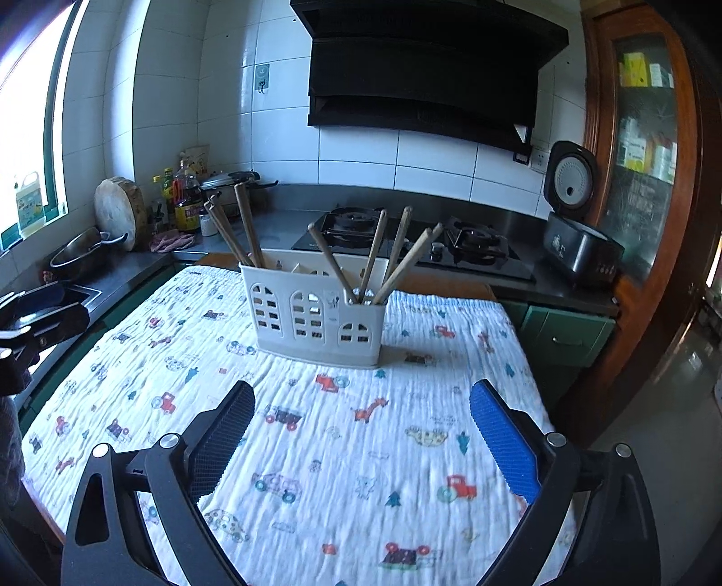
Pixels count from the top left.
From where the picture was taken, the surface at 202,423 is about 7.5cm away.
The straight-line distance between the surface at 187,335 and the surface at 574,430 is 134.8cm.
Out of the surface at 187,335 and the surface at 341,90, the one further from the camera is the surface at 341,90.
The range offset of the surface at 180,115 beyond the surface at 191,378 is 51.2cm.
